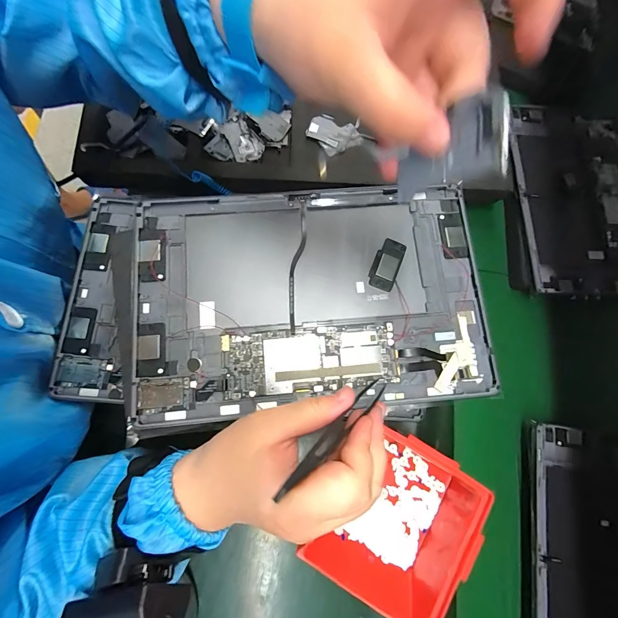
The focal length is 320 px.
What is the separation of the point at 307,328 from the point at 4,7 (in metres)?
0.259

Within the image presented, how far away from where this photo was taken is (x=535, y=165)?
415 mm

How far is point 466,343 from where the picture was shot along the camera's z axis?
241mm

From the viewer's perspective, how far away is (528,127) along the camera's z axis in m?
0.418

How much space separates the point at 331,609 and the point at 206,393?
0.830ft

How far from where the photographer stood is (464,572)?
262 mm

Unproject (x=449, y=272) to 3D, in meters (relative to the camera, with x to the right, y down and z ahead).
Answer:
(0.109, -0.028, 0.252)

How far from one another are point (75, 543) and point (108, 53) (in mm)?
306

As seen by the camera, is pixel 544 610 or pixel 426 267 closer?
pixel 426 267

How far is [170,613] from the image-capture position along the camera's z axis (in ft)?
0.568

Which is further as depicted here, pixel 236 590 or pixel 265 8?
pixel 236 590

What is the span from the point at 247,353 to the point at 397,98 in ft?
0.573

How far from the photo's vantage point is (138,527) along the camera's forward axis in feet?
0.593

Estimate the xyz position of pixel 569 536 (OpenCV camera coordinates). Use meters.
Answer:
(0.258, 0.226, 0.321)

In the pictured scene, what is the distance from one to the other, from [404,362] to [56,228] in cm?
29.5

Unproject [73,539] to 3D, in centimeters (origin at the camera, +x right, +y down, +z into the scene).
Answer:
(-14.8, 14.5, 20.4)

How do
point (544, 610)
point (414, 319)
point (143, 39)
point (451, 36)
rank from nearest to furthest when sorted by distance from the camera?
point (451, 36) → point (143, 39) → point (414, 319) → point (544, 610)

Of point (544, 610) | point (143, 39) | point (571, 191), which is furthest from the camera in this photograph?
point (571, 191)

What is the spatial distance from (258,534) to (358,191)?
0.332m

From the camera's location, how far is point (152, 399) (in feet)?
0.724

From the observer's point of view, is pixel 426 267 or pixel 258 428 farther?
pixel 426 267

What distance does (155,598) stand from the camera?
0.171 meters

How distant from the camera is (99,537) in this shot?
201 millimetres
